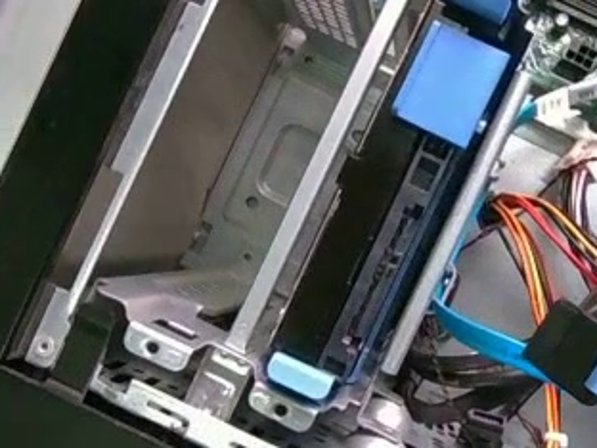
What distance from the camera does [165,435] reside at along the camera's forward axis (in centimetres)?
18.7

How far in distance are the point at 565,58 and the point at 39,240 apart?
0.223 m

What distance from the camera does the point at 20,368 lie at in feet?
0.621

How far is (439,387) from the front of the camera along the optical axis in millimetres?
279

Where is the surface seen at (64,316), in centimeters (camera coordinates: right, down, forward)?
(-5.6, 2.3, 19.1)

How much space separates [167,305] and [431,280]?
7.8 centimetres

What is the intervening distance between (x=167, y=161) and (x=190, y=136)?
0.059ft

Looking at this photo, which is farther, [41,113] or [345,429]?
[345,429]

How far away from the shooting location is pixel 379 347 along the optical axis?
0.659 ft

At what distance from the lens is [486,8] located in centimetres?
18.2

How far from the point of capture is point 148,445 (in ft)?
0.594

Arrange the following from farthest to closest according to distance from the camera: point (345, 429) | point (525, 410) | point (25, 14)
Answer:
point (25, 14), point (525, 410), point (345, 429)

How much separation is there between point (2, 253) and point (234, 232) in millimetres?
171

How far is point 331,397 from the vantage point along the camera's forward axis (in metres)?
0.193

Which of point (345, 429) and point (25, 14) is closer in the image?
point (345, 429)

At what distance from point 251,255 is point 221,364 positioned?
154mm

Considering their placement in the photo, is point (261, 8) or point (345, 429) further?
point (261, 8)

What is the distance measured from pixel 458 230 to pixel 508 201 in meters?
0.108

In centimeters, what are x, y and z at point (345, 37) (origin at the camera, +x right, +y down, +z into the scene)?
(2.0, -7.7, 31.7)

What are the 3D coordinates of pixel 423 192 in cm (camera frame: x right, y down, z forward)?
(3.2, -0.8, 19.2)

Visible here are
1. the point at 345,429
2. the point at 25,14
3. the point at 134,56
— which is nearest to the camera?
the point at 134,56

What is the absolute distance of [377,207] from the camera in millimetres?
194

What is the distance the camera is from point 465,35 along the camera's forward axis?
187 millimetres
